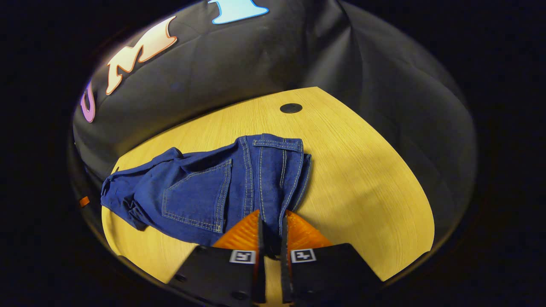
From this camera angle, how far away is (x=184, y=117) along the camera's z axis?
1.234 ft

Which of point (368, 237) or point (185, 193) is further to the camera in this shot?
point (185, 193)

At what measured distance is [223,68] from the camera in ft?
0.93

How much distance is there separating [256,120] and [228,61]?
0.22m

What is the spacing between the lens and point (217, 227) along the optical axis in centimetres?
13.4

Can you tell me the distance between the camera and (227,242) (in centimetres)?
7.7

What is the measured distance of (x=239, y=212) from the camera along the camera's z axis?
0.478ft

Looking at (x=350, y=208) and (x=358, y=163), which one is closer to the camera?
(x=350, y=208)

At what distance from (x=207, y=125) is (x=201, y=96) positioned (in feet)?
0.38

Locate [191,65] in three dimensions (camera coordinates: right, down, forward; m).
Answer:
(-0.228, -0.290, 0.244)

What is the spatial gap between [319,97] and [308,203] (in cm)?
32.4

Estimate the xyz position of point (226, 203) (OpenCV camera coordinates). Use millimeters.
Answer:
(-60, 67, 158)

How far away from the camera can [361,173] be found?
16.3cm

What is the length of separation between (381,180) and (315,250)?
0.16 metres

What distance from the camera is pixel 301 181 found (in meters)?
0.17

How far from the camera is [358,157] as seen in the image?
0.18 meters

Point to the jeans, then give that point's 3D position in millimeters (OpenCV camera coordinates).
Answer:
[222,187], at (-70, 47, 173)
